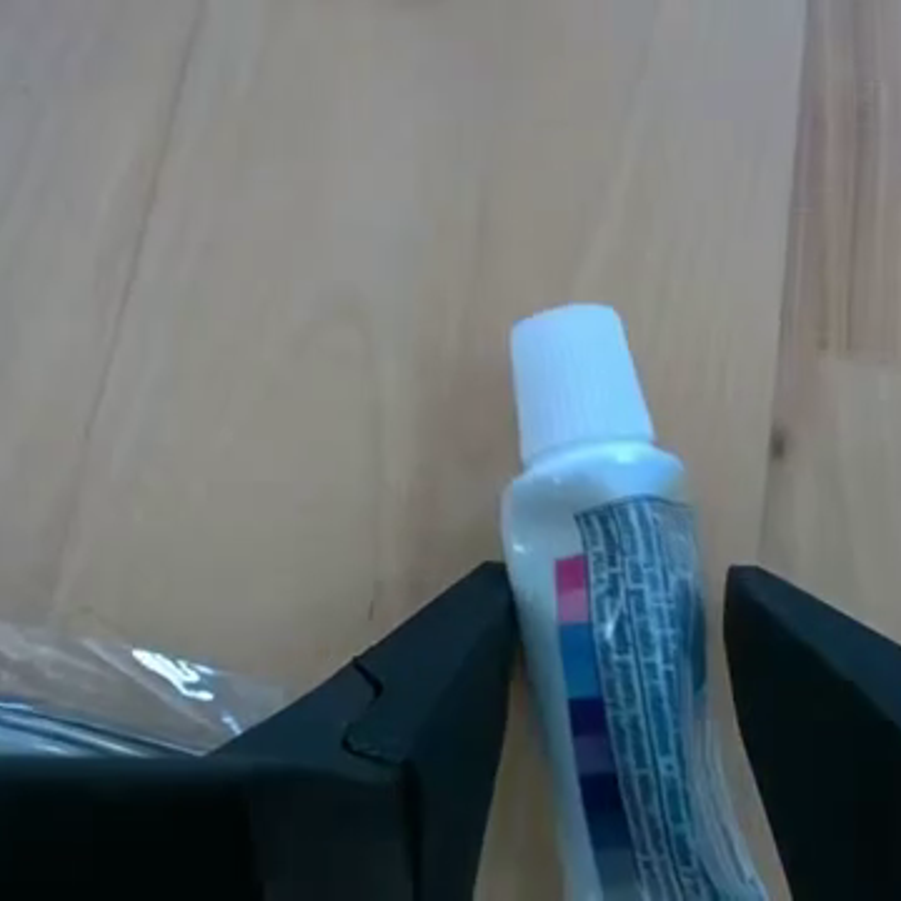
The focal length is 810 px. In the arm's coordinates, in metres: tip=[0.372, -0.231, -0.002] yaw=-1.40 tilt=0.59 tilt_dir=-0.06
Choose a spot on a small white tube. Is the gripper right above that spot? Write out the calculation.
Small white tube: at (596, 516)
Spot straight below the gripper: (615, 599)
Error right in the picture ≈ -0.006 m
Error up in the picture ≈ 0.008 m
Picture right, in the arm's axes = (cos(yaw), sin(yaw)) = (cos(-1.40), sin(-1.40)) = (0.170, -0.985)
Picture up, in the arm's axes = (-sin(yaw), cos(yaw)) = (0.985, 0.170)
Move = error right × picture right + error up × picture up = -0.006 × (0.170, -0.985) + 0.008 × (0.985, 0.170) = (0.007, 0.007) m
New position = tip + move = (0.372, -0.231) + (0.007, 0.007) = (0.379, -0.224) m
Distance to move = √(0.007² + 0.007²) = 0.010 m
Lined up (within 0.02 m)? 0.010 < 0.02, so yes
